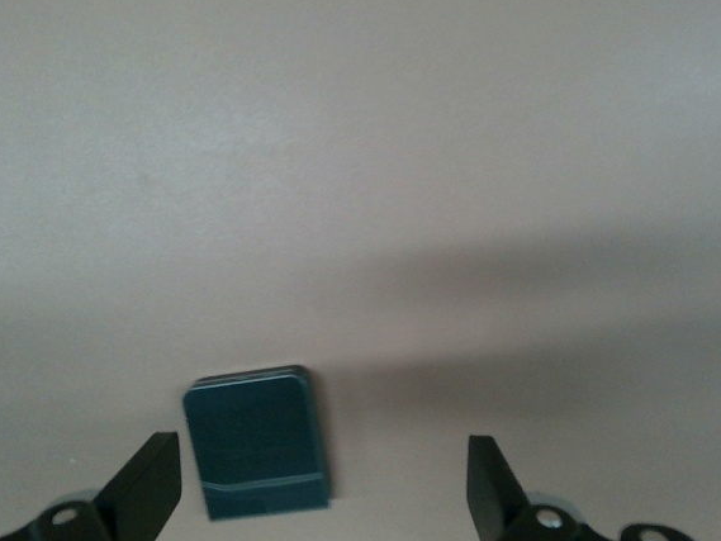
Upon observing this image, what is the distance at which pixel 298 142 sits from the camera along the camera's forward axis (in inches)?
10.49

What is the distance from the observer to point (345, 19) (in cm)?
25.7

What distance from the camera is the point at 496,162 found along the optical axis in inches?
10.37

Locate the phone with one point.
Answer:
[255,444]

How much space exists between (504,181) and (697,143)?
0.103 m

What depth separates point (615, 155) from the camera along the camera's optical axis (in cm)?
26.0

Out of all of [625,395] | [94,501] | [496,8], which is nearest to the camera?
[94,501]

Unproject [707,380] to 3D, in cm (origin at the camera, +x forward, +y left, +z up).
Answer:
(27.4, -19.6, -6.2)

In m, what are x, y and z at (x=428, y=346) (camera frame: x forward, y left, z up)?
(0.278, -0.039, -0.043)

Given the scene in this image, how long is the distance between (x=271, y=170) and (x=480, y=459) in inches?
7.55

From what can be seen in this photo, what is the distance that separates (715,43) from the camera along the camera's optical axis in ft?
0.823

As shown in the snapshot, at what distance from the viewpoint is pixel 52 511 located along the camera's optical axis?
10.6 centimetres

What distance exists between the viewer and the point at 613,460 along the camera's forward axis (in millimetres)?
282

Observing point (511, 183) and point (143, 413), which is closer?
point (511, 183)

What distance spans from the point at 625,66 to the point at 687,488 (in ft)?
0.790

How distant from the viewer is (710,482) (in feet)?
0.924

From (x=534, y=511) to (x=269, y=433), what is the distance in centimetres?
19.0
